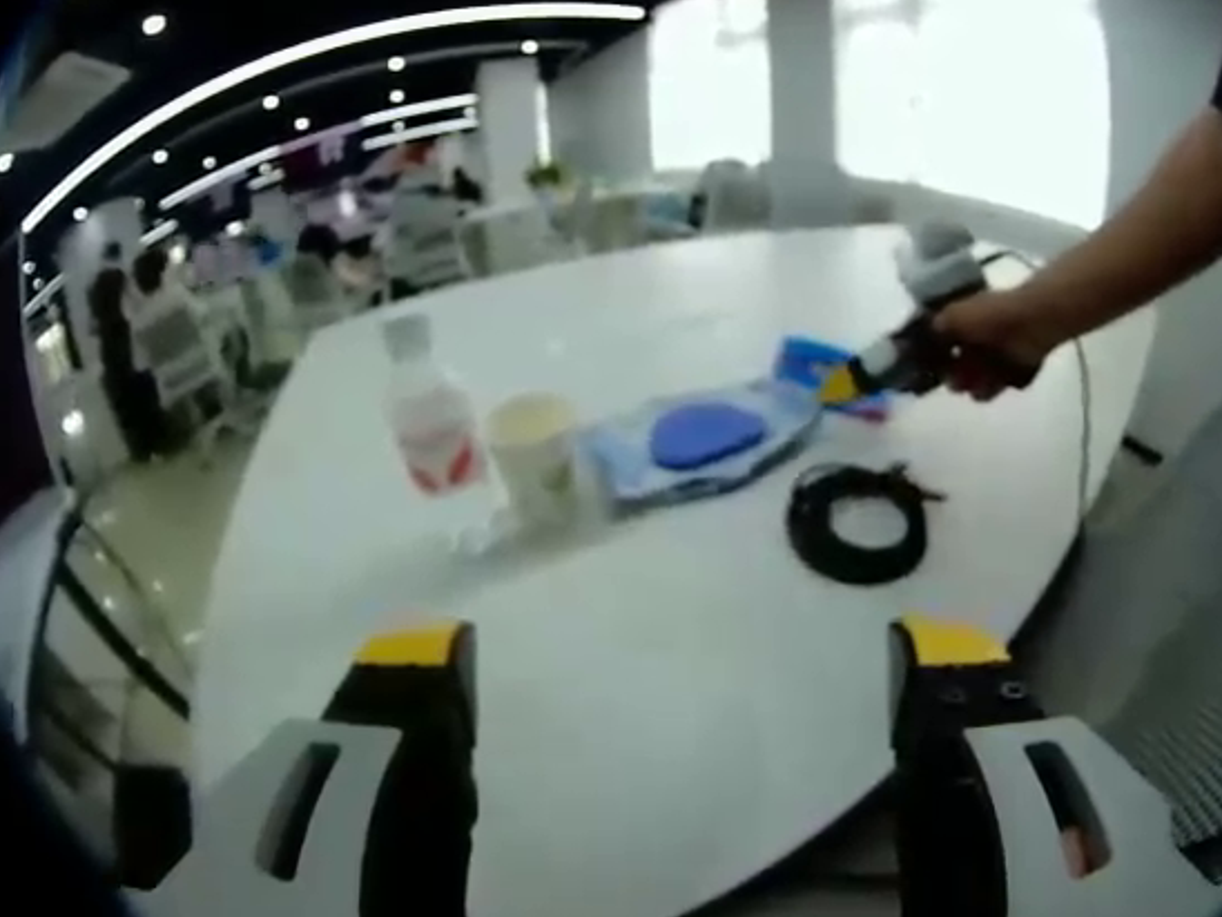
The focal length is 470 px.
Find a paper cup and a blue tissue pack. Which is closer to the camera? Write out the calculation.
Paper cup: pixel (534, 425), depth ≈ 31.4 cm
Blue tissue pack: pixel (618, 442), depth ≈ 40.6 cm
Comparison: 31.4 < 40.6
Closer to the camera: paper cup
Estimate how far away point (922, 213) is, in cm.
227.1
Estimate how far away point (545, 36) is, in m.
3.893
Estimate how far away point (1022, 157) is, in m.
1.604
